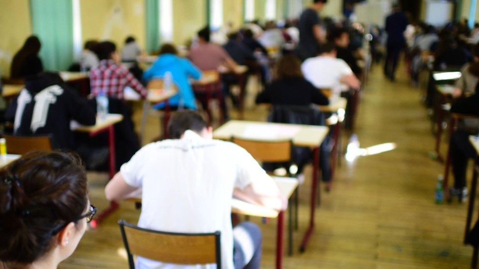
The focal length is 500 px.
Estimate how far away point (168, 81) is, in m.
5.656
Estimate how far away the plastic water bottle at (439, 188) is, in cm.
418.0
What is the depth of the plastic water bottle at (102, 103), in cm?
405.1
